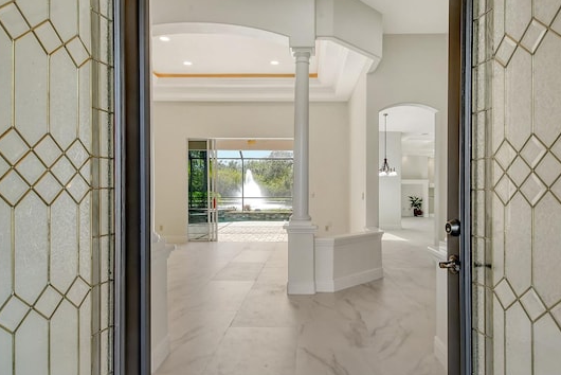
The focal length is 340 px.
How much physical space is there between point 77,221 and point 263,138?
21.1 feet

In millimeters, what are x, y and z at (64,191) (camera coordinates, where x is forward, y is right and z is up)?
(1021, -633, -12)

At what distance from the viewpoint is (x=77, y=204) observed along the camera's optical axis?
1065 mm

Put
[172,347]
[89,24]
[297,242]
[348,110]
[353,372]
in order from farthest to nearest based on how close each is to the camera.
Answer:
[348,110]
[297,242]
[172,347]
[353,372]
[89,24]

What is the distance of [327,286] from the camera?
367 centimetres

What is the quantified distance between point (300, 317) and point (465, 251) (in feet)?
6.69

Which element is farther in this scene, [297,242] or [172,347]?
[297,242]

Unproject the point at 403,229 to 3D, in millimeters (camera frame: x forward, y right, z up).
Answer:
(10352, 3822, -1299)

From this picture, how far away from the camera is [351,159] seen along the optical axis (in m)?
6.80

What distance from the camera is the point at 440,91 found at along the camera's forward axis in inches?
190

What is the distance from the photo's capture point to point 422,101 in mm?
4849

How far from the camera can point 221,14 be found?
3.58 m

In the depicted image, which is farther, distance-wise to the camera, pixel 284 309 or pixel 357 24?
pixel 357 24

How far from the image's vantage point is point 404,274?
4373 millimetres

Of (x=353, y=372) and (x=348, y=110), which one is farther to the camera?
(x=348, y=110)

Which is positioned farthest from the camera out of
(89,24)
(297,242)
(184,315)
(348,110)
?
(348,110)

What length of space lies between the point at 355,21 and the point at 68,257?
13.0 feet

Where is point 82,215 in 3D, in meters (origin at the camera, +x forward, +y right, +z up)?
(1.08, -0.62, -0.09)

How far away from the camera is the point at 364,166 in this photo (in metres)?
5.08

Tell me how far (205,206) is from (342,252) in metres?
4.32

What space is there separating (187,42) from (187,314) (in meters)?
4.01

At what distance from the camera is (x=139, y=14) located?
4.12 feet

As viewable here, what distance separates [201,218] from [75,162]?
6503 mm
